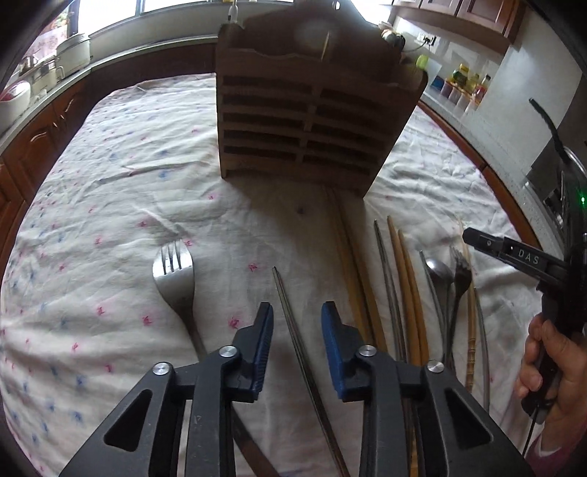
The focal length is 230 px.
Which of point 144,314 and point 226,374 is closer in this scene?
point 226,374

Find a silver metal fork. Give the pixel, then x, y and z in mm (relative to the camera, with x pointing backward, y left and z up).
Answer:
[174,272], at (-138, 82, -13)

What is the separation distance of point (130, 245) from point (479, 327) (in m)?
0.35

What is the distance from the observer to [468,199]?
0.30 meters

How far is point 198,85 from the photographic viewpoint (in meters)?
0.32

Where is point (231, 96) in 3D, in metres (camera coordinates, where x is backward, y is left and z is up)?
(-0.140, 0.049, 0.120)

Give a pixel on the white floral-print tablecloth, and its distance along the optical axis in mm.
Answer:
(110, 184), 179 mm

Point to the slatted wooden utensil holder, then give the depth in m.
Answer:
(312, 121), 0.162 m

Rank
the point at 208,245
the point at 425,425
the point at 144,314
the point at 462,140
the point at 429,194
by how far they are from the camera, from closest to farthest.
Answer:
1. the point at 425,425
2. the point at 144,314
3. the point at 208,245
4. the point at 429,194
5. the point at 462,140

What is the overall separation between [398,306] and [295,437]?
12.7 centimetres

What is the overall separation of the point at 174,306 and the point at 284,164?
6.07 inches

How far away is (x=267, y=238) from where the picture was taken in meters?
0.18

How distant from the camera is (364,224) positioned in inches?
8.30

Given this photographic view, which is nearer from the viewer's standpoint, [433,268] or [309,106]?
[309,106]

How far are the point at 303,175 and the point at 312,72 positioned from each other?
0.344ft

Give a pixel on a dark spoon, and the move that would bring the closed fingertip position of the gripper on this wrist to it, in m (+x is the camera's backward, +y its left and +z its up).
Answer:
[438, 272], offset (-0.060, -0.141, 0.016)

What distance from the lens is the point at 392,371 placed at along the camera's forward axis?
67 mm

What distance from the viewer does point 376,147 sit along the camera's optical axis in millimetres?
179

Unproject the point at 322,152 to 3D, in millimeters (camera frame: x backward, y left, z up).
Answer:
(-190, -24, 90)

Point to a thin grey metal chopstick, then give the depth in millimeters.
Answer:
(294, 323), 150 millimeters

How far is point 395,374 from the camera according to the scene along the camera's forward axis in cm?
6.6

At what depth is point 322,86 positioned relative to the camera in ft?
0.44
